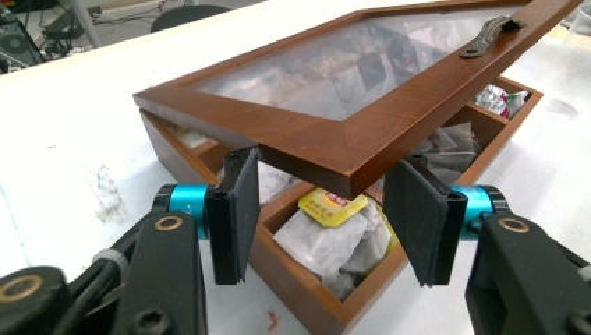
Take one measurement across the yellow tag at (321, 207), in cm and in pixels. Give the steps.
Real size ≈ 3.1 cm
Edge pixels: (298, 204), (356, 212)
Size in pixels = √((356 - 298)² + (212 - 204)²) = 59 px
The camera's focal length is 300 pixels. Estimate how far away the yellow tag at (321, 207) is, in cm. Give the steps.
Distance from the camera = focal length · real size / size in pixels = 300 · 3.1 / 59 = 15.8 cm
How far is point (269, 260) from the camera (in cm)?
15.4
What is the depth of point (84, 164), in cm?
24.7
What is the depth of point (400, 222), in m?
0.10
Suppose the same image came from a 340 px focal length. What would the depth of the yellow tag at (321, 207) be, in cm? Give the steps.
Distance from the camera = focal length · real size / size in pixels = 340 · 3.1 / 59 = 17.9 cm
